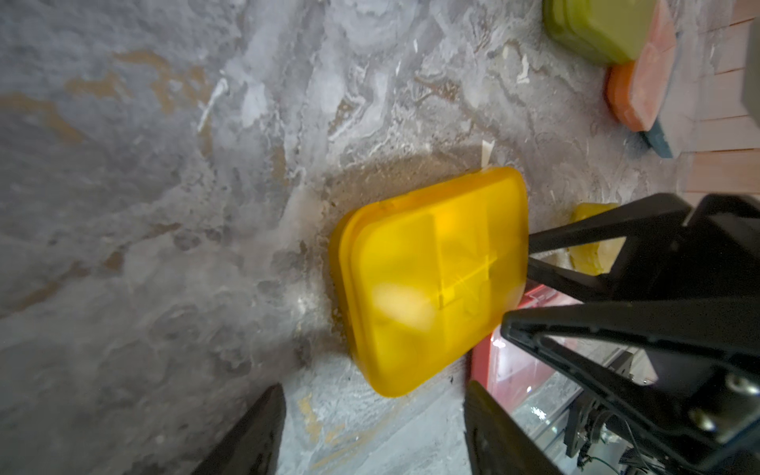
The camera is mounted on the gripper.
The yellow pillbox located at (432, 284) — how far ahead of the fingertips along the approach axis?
~0.019 m

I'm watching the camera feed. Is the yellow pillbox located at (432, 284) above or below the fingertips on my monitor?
Above

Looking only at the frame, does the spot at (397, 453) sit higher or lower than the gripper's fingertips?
Lower

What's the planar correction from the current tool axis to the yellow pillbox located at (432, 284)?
Right 0.022 m, then up 0.031 m

